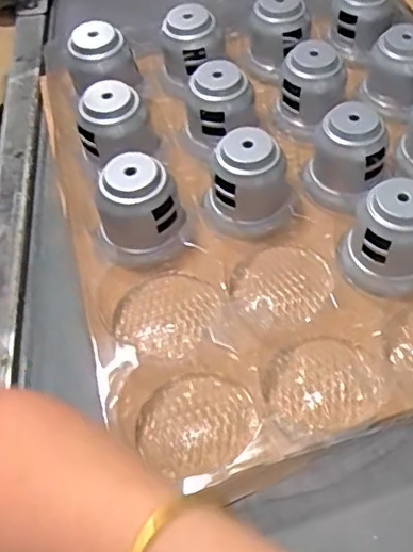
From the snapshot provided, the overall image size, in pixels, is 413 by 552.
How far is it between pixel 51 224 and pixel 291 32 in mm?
347

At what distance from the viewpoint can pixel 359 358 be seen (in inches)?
19.87

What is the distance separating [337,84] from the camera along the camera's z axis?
618 mm

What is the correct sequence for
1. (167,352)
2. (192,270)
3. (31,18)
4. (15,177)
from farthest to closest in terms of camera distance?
1. (31,18)
2. (15,177)
3. (192,270)
4. (167,352)

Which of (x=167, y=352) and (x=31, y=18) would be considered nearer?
(x=167, y=352)

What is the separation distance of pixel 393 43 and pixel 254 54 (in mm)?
167

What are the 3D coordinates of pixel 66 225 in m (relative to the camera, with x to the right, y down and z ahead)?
(-0.135, -0.051, 0.621)

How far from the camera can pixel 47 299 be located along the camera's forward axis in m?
0.58

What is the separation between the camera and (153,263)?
0.59m

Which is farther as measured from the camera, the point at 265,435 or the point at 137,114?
the point at 137,114

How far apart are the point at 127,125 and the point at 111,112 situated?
19 mm

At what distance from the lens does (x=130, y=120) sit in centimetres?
60.0

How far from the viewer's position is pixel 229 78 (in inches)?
24.02

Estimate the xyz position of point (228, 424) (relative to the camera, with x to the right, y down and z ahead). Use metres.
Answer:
(0.019, 0.116, 0.485)

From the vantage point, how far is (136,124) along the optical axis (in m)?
0.60

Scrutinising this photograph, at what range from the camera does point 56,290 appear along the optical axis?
1.908 ft

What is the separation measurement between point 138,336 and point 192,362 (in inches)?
2.41

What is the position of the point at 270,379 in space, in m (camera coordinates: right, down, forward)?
(0.055, 0.086, 0.506)

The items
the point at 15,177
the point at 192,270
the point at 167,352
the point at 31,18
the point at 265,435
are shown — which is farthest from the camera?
the point at 31,18

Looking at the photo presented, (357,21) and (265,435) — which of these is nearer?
(265,435)

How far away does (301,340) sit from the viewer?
1.727 ft

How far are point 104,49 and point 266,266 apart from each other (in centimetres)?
29.3

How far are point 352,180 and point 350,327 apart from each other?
6.14 inches
